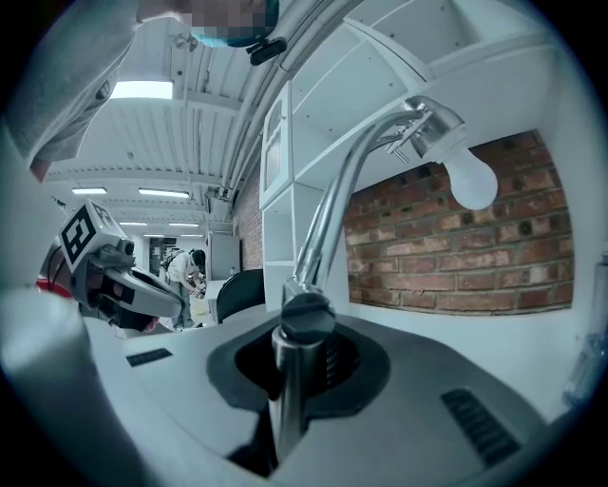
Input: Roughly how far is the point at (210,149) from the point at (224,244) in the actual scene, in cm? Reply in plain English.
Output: The direct distance between the point at (210,149) and the point at (224,244) works out to 169.0 centimeters.
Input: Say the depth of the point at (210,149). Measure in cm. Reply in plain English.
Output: In camera coordinates, the point at (210,149) has a depth of 196.4 centimeters.
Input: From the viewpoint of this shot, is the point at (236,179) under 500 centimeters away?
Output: Yes
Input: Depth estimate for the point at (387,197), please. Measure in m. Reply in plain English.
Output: Looking through the camera, the point at (387,197) is about 0.471 meters away.
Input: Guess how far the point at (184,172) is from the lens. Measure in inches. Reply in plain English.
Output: In this image, the depth of the point at (184,172) is roughly 93.9 inches.
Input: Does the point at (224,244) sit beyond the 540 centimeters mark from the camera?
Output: No
